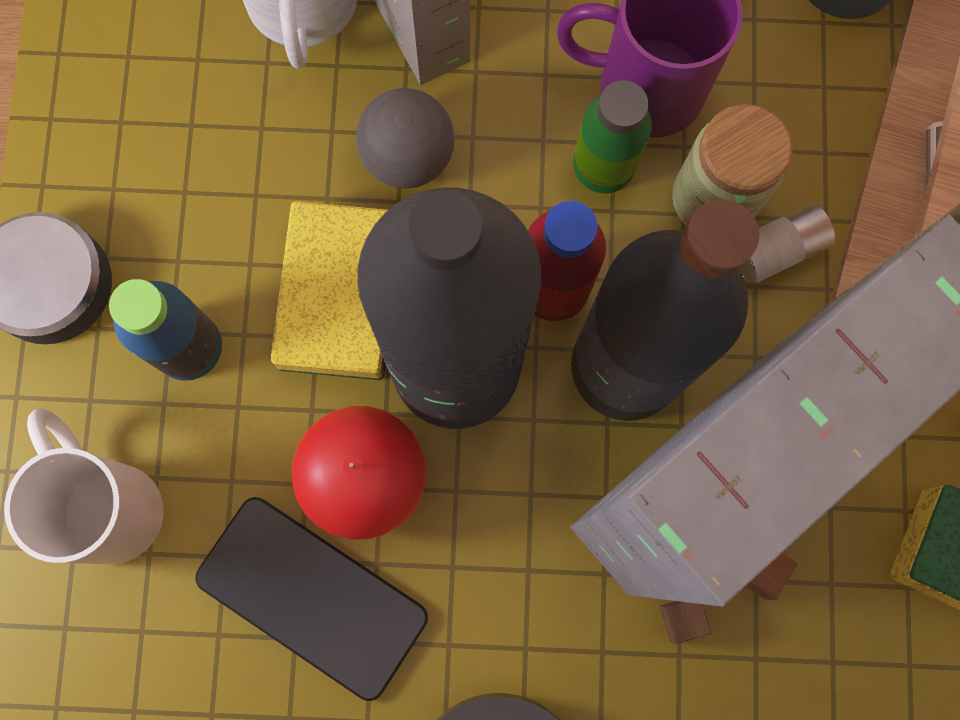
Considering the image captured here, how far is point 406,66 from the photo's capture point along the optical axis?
80.7cm

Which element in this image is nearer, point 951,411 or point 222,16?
point 951,411

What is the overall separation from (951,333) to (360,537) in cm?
37.1

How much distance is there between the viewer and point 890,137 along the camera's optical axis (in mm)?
787

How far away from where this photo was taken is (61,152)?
79.3 centimetres

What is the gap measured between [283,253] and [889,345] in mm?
438

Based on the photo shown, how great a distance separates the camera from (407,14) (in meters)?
0.72

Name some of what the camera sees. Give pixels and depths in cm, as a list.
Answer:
- cube (684,621): 71.1 cm

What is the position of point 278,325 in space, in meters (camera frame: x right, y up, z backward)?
(-0.132, 0.023, -0.740)

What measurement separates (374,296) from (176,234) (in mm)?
312

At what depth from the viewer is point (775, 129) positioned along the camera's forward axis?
27.29 inches

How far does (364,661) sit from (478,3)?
1.534ft

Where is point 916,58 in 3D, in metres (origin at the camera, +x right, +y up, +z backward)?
(0.310, 0.214, -0.799)

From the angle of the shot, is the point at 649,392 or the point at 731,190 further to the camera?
the point at 731,190

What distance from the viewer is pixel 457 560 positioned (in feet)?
2.43

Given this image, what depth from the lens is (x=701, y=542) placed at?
18.24 inches

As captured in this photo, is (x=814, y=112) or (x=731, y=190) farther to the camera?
(x=814, y=112)

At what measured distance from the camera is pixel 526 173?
0.79 meters
